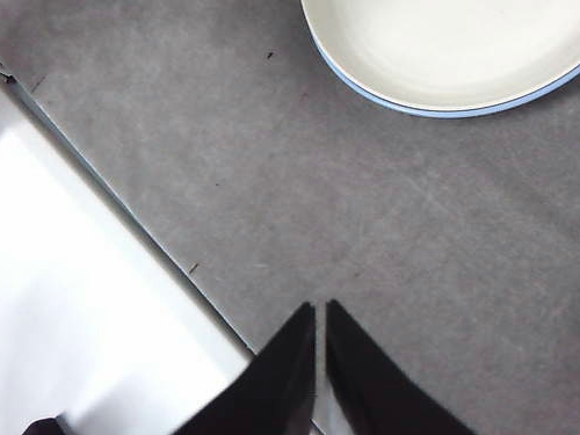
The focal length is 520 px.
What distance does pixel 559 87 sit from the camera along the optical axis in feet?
0.953

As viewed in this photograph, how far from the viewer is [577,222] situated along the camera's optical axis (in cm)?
27.6

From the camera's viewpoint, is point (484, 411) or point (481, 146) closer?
point (484, 411)

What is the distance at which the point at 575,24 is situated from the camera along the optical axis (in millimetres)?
281

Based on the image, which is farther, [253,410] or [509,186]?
[509,186]

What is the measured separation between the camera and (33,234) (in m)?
0.414

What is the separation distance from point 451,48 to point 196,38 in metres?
0.191

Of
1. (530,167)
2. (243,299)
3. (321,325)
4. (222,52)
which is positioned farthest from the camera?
(222,52)

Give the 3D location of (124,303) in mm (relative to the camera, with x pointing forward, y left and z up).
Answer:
(372, 114, -59)

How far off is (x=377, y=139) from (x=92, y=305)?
23.1cm

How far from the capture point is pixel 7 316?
0.410 m

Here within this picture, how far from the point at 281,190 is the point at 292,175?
1.3 centimetres

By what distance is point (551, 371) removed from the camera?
27.1 centimetres

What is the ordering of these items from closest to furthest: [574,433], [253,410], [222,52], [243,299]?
[253,410], [574,433], [243,299], [222,52]

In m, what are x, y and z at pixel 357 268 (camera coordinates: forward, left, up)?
(0.319, -0.041, -0.031)

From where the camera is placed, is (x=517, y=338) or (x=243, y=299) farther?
(x=243, y=299)

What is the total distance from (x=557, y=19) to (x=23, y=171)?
1.306 feet

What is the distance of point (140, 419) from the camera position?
0.352 m

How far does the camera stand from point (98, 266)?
386 millimetres

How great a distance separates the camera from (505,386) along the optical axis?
0.278 meters

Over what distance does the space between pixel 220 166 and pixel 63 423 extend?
206mm

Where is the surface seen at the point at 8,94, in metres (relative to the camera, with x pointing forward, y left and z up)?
(0.455, 0.238, 0.105)

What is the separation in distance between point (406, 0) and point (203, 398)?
0.284 metres
